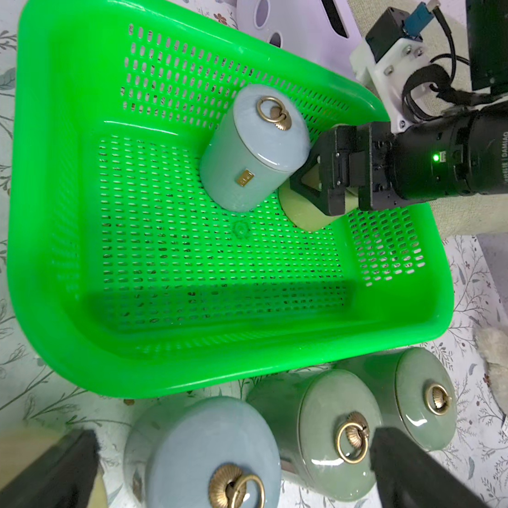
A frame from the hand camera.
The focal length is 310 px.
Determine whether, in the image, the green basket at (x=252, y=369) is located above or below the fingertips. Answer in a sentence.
The green basket at (x=252, y=369) appears above the fingertips in the image.

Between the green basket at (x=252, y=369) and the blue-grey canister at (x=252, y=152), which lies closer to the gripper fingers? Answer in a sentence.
Between the green basket at (x=252, y=369) and the blue-grey canister at (x=252, y=152), the end effector is closest to the green basket.

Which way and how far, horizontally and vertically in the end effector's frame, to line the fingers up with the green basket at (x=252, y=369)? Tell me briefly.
It's 0.2 inches right and 1.6 inches down.

